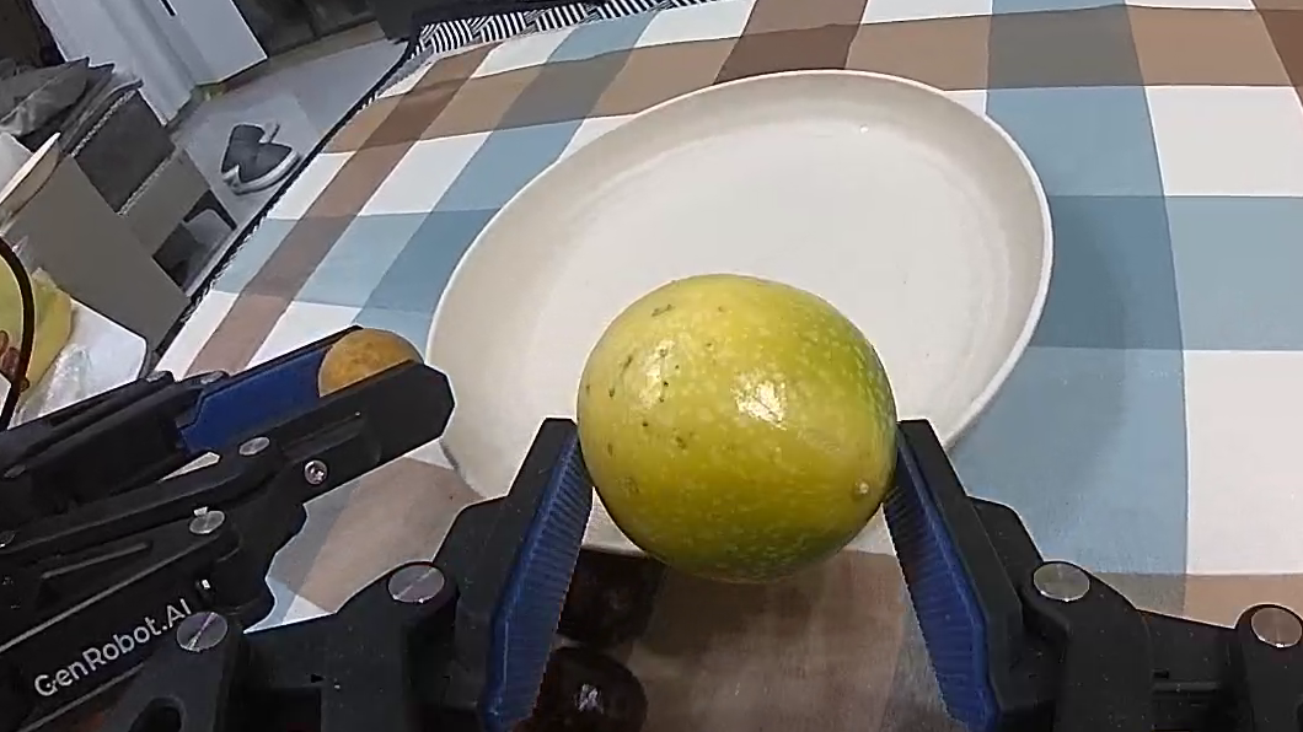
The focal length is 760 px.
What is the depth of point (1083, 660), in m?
0.062
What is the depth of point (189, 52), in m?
2.959
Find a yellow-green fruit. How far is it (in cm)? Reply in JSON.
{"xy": [738, 425], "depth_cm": 10.4}
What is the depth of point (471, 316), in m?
0.269
